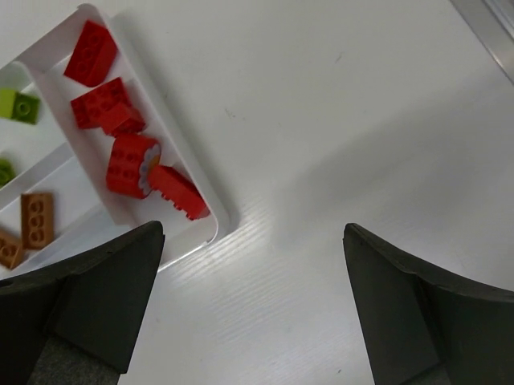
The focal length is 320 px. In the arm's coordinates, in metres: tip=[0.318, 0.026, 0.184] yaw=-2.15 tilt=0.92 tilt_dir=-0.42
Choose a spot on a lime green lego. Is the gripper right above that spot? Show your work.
Lime green lego: at (20, 107)
Going straight down, the gripper lands at: (293, 214)
Offset right in the picture ≈ -0.291 m
Offset up in the picture ≈ 0.113 m
Picture right, in the arm's axes = (cos(yaw), sin(yaw)) = (cos(-2.15), sin(-2.15)) = (-0.547, -0.837)
Picture up, in the arm's axes = (-sin(yaw), cos(yaw)) = (0.837, -0.547)
Move = offset right * picture right + offset up * picture up = -0.291 * (-0.547, -0.837) + 0.113 * (0.837, -0.547) = (0.254, 0.182) m
Target = tip + move = (0.318, 0.026) + (0.254, 0.182) = (0.572, 0.208) m
Length of the move = sqrt(0.254^2 + 0.182^2) = 0.312 m
Lined up (within 0.02 m)? 0.312 >= 0.02, so no
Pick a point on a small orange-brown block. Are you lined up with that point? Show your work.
Small orange-brown block: at (36, 204)
Going straight down, the gripper lands at: (293, 214)
Offset right in the picture ≈ -0.281 m
Offset up in the picture ≈ 0.007 m
Picture right, in the arm's axes = (cos(yaw), sin(yaw)) = (cos(-2.15), sin(-2.15)) = (-0.547, -0.837)
Picture up, in the arm's axes = (-sin(yaw), cos(yaw)) = (0.837, -0.547)
Move = offset right * picture right + offset up * picture up = -0.281 * (-0.547, -0.837) + 0.007 * (0.837, -0.547) = (0.160, 0.231) m
Target = tip + move = (0.318, 0.026) + (0.160, 0.231) = (0.478, 0.257) m
Length of the move = sqrt(0.160^2 + 0.231^2) = 0.281 m
Lined up (within 0.02 m)? 0.281 >= 0.02, so no
